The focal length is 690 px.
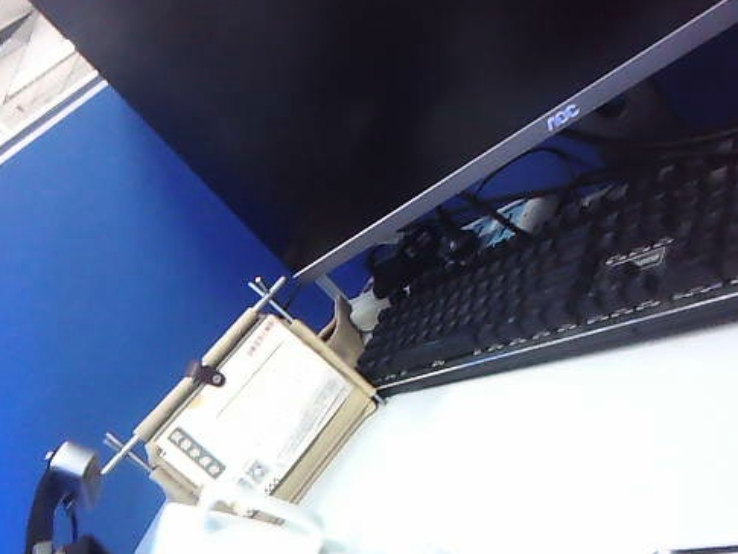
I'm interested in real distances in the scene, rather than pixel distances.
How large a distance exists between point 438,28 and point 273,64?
13.7cm

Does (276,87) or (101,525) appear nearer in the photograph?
(276,87)

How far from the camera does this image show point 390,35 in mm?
494

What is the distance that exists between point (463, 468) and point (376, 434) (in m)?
0.148

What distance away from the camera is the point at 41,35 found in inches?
171.92

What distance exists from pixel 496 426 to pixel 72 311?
513mm

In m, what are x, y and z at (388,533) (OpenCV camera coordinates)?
(0.015, 0.191, 0.509)

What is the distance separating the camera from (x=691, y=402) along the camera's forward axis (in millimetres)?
402

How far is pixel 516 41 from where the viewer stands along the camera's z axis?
1.533 ft

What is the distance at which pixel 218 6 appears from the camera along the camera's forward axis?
52.7 cm

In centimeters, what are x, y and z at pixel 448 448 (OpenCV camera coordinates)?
(6.2, 13.4, 53.9)

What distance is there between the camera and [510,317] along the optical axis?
21.26 inches

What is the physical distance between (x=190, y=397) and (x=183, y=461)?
0.193ft

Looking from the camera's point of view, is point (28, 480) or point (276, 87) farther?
point (28, 480)

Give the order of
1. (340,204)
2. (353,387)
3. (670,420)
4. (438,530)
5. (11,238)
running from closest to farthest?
1. (670,420)
2. (438,530)
3. (340,204)
4. (353,387)
5. (11,238)

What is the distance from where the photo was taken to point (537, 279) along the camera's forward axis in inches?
21.60

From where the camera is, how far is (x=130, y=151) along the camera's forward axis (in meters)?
0.886

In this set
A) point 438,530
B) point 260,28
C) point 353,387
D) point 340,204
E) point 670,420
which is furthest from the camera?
point 353,387

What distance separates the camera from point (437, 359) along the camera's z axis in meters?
0.605

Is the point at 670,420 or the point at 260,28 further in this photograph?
the point at 260,28

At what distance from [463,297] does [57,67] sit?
4843 mm

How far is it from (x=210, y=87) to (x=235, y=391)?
0.904 ft

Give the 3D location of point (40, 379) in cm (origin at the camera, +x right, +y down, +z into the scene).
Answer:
(-35.5, 11.1, 73.5)
